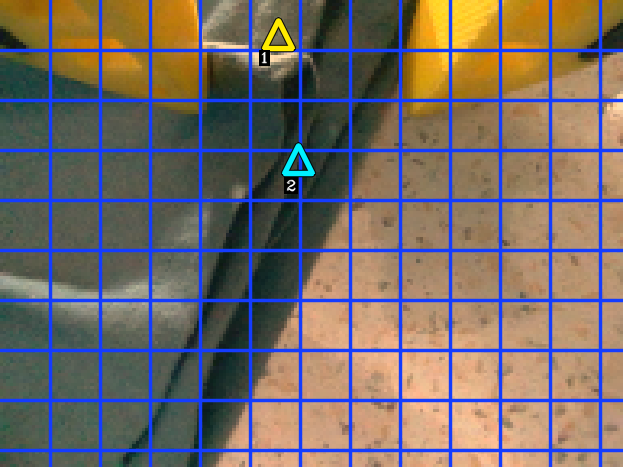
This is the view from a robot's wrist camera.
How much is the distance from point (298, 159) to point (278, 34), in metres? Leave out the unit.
0.033
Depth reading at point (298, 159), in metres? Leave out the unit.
0.093
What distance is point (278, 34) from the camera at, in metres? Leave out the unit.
0.096
